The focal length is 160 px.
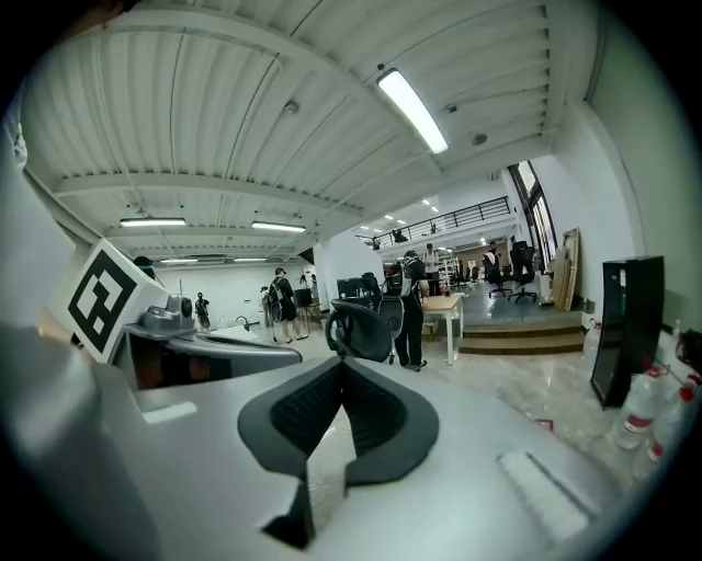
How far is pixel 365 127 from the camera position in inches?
60.54

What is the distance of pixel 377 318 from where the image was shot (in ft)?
1.471

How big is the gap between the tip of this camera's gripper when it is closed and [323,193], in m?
3.267

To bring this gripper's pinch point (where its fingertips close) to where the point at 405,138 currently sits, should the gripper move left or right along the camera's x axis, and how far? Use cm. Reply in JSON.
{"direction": "right", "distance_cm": 71.1}

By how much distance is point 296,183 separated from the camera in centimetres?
245.5

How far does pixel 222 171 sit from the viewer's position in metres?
1.727

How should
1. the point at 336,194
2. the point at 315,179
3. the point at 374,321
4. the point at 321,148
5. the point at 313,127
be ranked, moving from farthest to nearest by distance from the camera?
the point at 336,194 > the point at 315,179 > the point at 321,148 > the point at 313,127 > the point at 374,321

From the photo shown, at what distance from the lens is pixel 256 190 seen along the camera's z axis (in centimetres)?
221.2

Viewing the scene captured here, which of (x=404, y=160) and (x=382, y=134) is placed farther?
(x=404, y=160)

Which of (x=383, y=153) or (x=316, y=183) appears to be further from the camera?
(x=316, y=183)

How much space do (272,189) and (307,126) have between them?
1286 millimetres

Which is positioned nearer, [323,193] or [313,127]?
[313,127]

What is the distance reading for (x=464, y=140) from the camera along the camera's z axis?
5.434 feet

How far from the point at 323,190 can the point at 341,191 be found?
0.353 m

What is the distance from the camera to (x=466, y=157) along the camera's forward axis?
1.980 m

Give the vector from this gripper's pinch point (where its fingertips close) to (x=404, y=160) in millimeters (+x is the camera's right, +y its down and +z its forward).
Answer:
(813, -1832, 2019)

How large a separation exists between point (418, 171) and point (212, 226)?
4.561m

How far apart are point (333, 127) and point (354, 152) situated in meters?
0.511

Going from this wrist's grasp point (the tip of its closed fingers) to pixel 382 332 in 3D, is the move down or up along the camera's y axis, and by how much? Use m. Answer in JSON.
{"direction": "down", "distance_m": 0.094}

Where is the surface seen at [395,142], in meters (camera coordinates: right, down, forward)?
(0.591, -1.793, 1.792)

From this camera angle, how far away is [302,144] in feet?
5.475

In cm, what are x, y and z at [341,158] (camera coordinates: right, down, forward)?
(-12.7, -169.5, 203.6)

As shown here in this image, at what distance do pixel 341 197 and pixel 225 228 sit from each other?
9.577ft

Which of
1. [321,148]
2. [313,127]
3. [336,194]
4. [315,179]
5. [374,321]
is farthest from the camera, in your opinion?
[336,194]

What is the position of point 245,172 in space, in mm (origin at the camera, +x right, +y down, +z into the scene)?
(-1527, -1534, 1918)

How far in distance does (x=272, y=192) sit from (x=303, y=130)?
1221mm

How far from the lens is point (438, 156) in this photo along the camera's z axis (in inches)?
80.15
